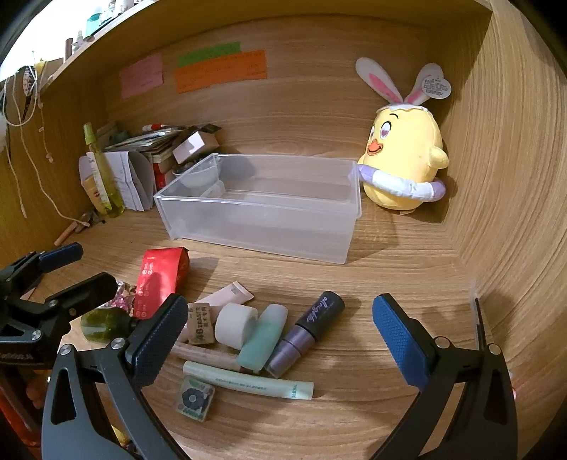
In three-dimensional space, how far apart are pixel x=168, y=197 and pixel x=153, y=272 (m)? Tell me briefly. Estimated: 0.099 m.
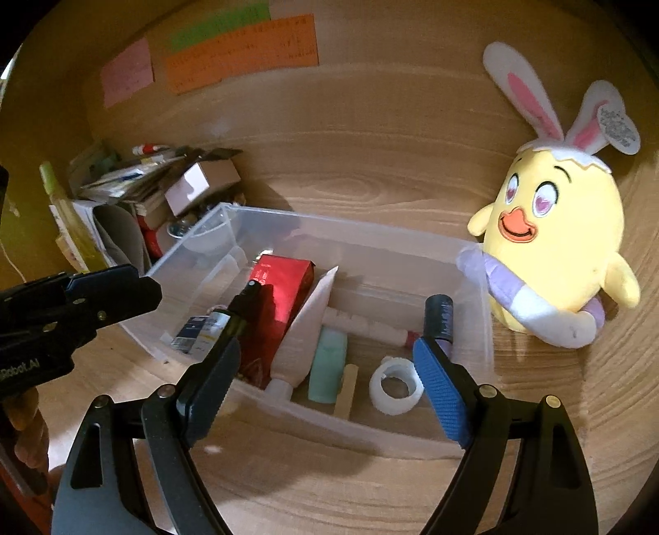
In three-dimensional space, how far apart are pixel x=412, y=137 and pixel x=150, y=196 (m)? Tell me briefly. Estimated: 0.316 m.
